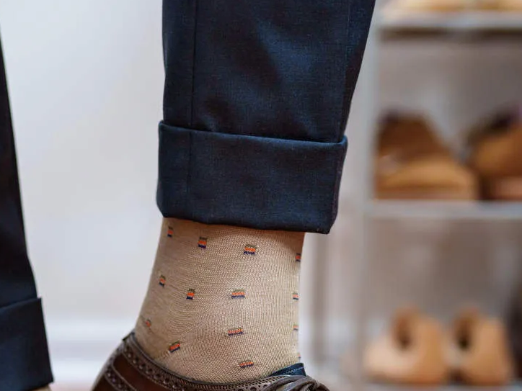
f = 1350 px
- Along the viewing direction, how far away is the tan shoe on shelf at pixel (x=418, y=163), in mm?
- That's 1529 mm.
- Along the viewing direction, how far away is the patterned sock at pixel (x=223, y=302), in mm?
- That's 838 mm.
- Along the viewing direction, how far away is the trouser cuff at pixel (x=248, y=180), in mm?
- That's 796 mm.
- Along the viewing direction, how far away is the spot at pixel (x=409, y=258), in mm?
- That's 1793 mm.
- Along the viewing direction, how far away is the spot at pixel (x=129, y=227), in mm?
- That's 1685 mm.
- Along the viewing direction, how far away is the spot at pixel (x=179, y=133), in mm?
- That's 802 mm.
